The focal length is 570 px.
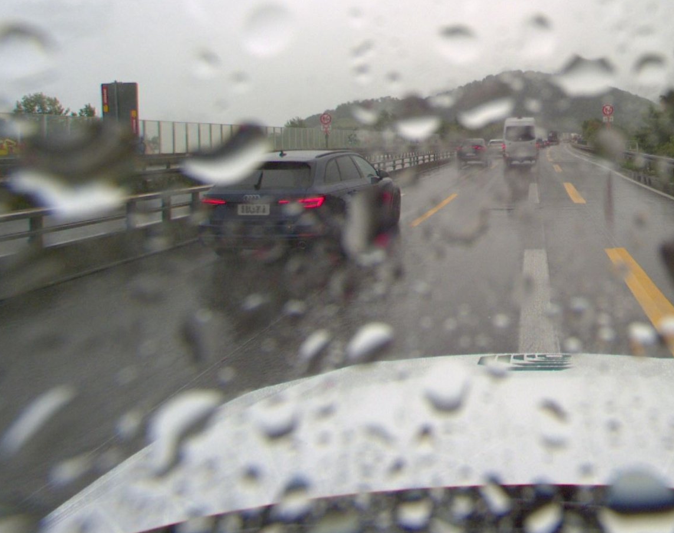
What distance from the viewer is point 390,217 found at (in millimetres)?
9872

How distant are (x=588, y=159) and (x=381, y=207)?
97.2ft

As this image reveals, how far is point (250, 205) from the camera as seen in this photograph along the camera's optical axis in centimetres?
697

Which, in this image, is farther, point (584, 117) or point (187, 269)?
point (584, 117)

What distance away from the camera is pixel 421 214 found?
39.8 feet

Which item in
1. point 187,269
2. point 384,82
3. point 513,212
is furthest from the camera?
point 384,82

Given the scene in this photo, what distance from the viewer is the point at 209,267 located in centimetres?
708

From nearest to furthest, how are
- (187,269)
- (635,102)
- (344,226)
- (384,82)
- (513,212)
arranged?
(344,226), (187,269), (513,212), (635,102), (384,82)

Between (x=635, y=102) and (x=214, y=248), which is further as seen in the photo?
(x=635, y=102)

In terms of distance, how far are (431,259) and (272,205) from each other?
2092 mm

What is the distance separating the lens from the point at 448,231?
9.79 meters

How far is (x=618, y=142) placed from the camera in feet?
110

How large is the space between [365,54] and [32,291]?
3215 centimetres

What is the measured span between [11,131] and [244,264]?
43.8 metres

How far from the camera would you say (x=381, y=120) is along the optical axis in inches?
1479

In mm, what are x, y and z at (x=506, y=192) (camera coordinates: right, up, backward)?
(8517, 3475, -28481)

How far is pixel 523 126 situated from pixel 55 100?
55.0 m

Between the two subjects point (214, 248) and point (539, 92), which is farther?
point (539, 92)

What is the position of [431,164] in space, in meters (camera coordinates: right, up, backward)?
(4.81, 5.06, -29.74)

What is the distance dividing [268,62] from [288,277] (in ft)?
106

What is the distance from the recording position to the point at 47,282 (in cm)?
779

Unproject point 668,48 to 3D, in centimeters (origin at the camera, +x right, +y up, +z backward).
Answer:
(2027, 1293, -3036)

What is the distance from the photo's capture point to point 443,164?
3289 centimetres
